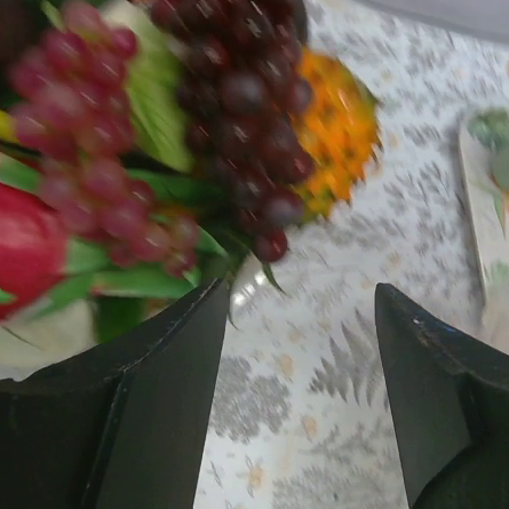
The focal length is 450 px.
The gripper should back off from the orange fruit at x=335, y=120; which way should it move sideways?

Left.

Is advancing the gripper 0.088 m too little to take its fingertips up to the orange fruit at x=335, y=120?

Yes.

